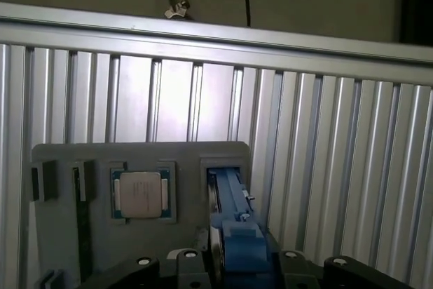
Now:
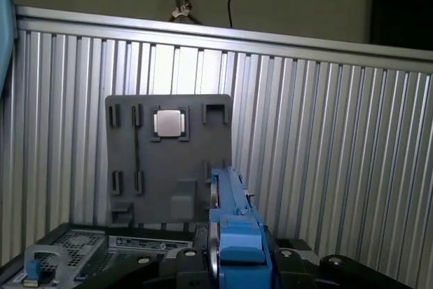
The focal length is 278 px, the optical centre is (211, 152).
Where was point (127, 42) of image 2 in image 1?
[71, 52]
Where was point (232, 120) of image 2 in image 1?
[251, 184]
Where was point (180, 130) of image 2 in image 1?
[160, 208]
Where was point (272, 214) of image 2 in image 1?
out of view
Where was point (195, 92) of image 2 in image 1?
[187, 137]
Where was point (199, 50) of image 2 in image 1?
[195, 66]
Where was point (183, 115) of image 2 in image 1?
[165, 181]
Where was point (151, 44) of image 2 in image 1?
[112, 55]
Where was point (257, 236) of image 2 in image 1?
moved
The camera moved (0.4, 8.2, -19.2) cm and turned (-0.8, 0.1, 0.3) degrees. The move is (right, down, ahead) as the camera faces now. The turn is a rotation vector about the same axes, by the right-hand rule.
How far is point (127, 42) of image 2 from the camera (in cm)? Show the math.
Same point in image 1: (71, 52)
Lens distortion: small
Corrected for the turn = (71, 52) rotated by (0.8, -0.1, -0.3) degrees = (69, 48)
Parallax in x = 69 - 127 = -58 px
Pixels from centre = 69 - 211 = -142 px
Depth = (focal length · move right - pixels from centre · move ahead) / parallax = (278 · 0.4 - (-142) · (-19.2)) / (-58) = (111.2 - 2726.4) / (-58) = -2615.2 / (-58) = 45.1 cm
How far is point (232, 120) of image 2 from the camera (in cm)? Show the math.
Same point in image 1: (251, 184)
Lens distortion: small
Corrected for the turn = (251, 184) rotated by (0.8, -0.1, -0.3) degrees = (251, 180)
Parallax in y = 180 - 120 = 60 px
Pixels from centre = 180 - 152 = 28 px
Depth = (focal length · move down - pixels from centre · move ahead) / parallax = (278 · 8.2 - 28 · (-19.2)) / 60 = (2279.6 - (-537.6)) / 60 = 2817.2 / 60 = 47.0 cm
